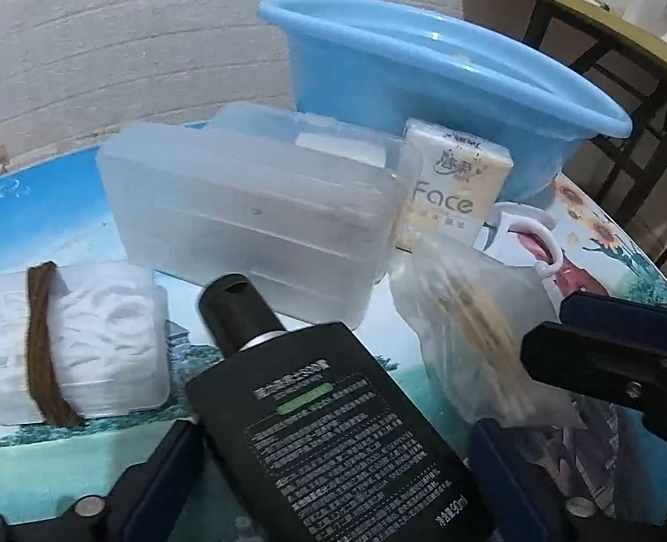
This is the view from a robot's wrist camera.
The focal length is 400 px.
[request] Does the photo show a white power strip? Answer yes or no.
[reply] No
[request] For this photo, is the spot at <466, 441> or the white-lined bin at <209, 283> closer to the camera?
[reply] Not found
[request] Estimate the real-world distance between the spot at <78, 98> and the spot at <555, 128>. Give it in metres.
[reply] 0.687 m
